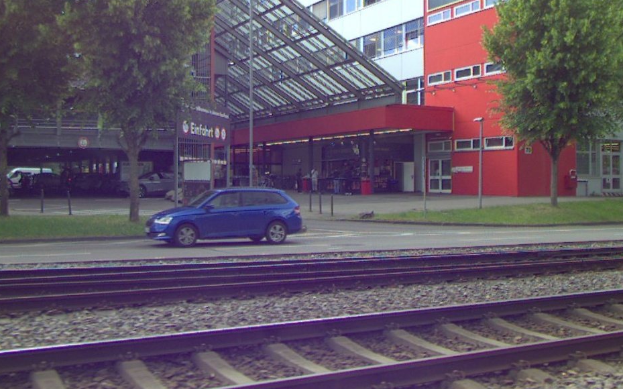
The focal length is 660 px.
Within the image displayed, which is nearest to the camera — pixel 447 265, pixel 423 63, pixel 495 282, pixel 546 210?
pixel 495 282

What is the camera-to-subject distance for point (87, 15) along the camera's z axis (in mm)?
20013

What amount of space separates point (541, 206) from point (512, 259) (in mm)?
22324

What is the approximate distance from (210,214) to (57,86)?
1007 centimetres

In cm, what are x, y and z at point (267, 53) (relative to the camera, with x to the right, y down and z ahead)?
(-309, -939, 4538)

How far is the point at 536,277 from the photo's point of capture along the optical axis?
32.7 ft

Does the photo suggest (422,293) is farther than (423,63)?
No

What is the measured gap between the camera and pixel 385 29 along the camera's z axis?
51.3m

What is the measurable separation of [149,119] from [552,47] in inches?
758

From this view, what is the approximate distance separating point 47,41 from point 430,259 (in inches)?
603

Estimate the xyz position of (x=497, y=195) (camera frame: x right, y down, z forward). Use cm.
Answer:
(994, 3, 3718)

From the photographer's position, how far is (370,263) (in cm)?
1001

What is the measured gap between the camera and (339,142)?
158 feet

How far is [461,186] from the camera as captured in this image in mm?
44830

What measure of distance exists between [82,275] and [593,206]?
29410 millimetres

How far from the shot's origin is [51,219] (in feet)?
67.6

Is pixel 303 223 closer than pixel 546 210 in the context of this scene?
Yes

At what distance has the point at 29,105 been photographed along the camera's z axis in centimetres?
2292

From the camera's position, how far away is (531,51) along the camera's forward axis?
3117 centimetres

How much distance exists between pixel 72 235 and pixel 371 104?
90.5 feet

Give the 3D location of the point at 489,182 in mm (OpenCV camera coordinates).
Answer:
(10959, -781, 43002)

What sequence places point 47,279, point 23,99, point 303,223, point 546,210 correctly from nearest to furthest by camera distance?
1. point 47,279
2. point 303,223
3. point 23,99
4. point 546,210
